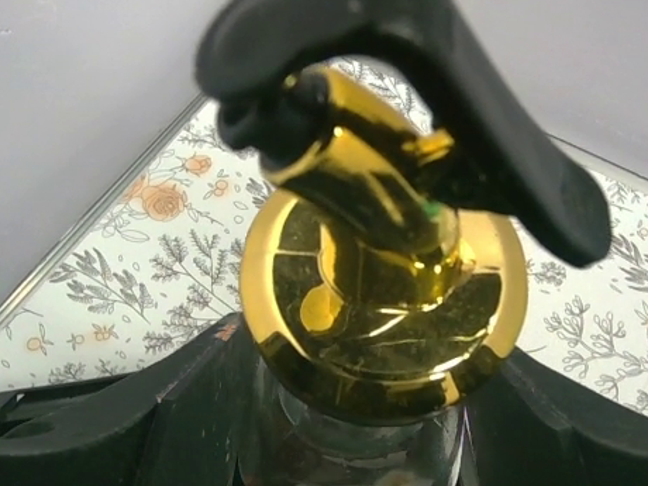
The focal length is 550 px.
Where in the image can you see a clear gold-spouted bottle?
(385, 273)

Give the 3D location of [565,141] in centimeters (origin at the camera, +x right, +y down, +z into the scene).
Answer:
(19.2, -8.1, 43.0)

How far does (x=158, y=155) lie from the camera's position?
422 millimetres

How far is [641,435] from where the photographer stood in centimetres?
6.8

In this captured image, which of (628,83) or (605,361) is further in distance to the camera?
(628,83)

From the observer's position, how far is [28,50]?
1.105 ft

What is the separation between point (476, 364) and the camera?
96 mm

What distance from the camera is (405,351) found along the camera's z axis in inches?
3.73

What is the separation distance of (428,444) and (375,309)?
0.158ft

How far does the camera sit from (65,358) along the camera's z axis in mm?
348

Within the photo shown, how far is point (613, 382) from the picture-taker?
0.330 metres

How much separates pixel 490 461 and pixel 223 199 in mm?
322

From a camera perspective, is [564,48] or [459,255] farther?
[564,48]

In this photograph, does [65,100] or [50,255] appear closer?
[65,100]

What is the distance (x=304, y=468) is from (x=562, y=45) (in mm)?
362

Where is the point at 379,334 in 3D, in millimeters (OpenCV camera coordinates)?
(10, 16, 96)

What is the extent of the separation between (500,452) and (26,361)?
0.332 meters

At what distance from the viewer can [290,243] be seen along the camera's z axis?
0.341 ft
